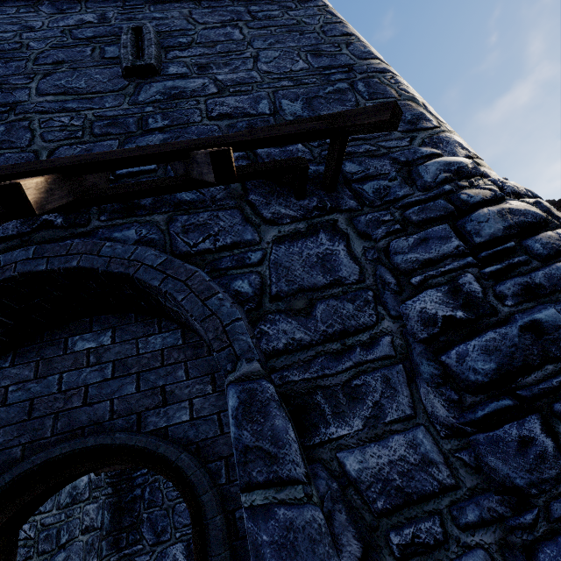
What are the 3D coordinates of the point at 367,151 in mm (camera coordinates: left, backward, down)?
(-1028, -3305, -1523)

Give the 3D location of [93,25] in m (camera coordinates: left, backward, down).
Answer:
(3.33, -4.99, -4.53)

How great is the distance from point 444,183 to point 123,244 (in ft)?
10.4

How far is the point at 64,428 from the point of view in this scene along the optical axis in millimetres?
2537

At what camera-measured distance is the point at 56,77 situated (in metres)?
4.05

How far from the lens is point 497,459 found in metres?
1.70

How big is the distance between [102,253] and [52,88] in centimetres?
330

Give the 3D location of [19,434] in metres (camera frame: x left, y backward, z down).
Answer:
(2.32, -2.50, 1.37)

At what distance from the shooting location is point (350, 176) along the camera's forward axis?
3.07m

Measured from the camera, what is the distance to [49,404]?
2.63 meters

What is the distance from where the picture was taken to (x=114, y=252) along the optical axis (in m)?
2.40

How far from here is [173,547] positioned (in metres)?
7.45

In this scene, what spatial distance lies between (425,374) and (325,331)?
0.76 meters

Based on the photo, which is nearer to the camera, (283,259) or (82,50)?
(283,259)

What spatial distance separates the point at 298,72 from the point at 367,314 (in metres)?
3.99

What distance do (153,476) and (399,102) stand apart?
35.2ft

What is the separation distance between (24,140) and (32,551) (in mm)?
6957

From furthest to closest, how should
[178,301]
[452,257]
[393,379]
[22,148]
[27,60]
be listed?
[27,60], [22,148], [452,257], [178,301], [393,379]

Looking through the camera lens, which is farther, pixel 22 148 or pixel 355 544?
pixel 22 148

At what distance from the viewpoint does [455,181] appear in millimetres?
2879

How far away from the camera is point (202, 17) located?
5273 mm

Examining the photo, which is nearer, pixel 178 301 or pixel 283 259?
pixel 178 301

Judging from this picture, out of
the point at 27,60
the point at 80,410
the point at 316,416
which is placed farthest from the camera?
the point at 27,60
